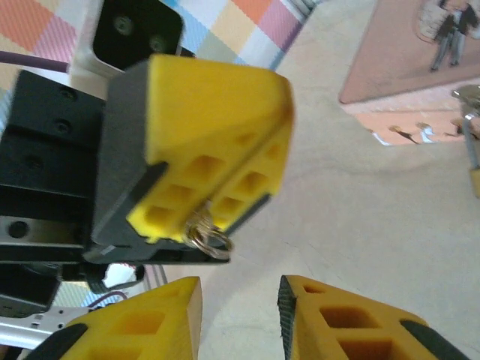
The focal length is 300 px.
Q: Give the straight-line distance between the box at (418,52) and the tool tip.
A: 283 mm, roughly.
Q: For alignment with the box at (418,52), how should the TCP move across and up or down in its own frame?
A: Move the gripper 164 mm right and 60 mm up.
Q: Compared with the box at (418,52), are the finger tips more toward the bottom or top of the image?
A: The finger tips are closer to the bottom edge than the box at (418,52).
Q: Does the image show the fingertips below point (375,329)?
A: No.
